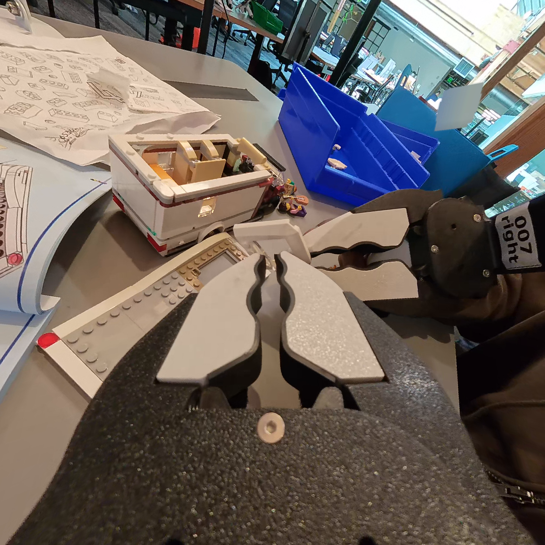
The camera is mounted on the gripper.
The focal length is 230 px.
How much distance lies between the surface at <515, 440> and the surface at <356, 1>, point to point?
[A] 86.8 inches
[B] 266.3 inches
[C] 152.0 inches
B

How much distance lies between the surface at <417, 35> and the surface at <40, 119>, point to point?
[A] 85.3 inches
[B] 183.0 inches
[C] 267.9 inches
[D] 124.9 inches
C

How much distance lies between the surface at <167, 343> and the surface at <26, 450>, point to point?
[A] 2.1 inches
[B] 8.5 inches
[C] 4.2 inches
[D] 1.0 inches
C

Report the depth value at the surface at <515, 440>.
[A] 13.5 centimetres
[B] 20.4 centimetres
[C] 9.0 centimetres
B

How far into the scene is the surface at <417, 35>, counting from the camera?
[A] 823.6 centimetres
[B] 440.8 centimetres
B

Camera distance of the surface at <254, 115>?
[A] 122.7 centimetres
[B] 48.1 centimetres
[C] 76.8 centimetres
B

